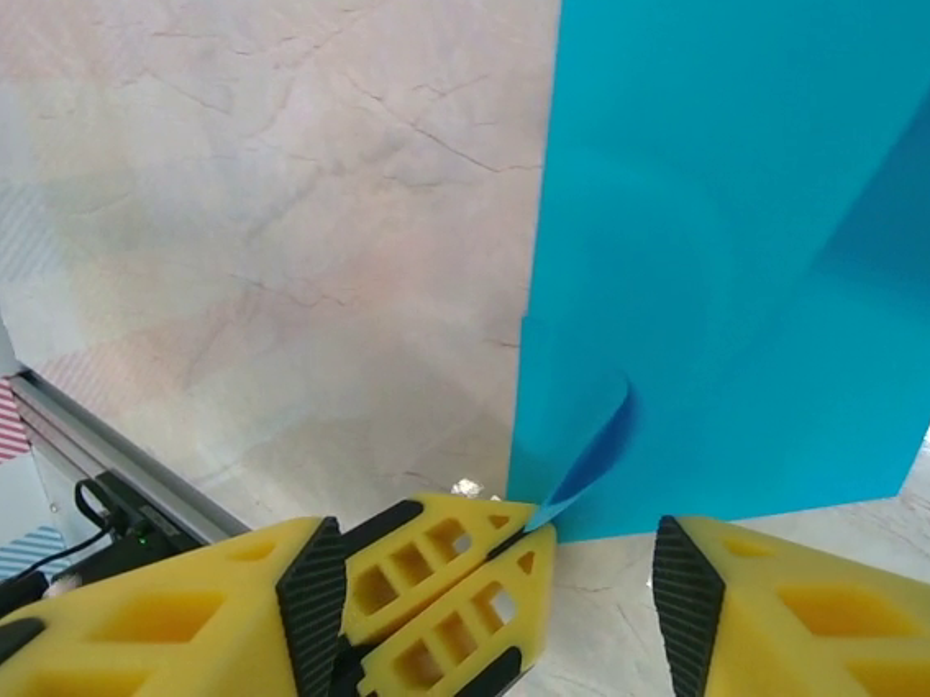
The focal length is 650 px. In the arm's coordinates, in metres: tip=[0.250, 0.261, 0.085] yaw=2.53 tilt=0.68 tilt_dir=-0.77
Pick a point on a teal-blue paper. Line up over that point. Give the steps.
Teal-blue paper: at (781, 209)
Spot straight below the gripper: (701, 363)
Error right in the image ≈ 0.013 m
Error up in the image ≈ 0.037 m
Image right, in the arm's axes = (cos(yaw), sin(yaw)) = (cos(2.53), sin(2.53)) = (-0.819, 0.574)
Image up, in the arm's axes = (-sin(yaw), cos(yaw)) = (-0.574, -0.819)
Move = error right × image right + error up × image up = 0.013 × (-0.819, 0.574) + 0.037 × (-0.574, -0.819) = (-0.032, -0.023) m
New position = tip + move = (0.250, 0.261) + (-0.032, -0.023) = (0.218, 0.238) m
Length of the move = √((-0.032)² + (-0.023)²) = 0.039 m
Already lined up (within 0.02 m)? 0.039 ≥ 0.02, so no
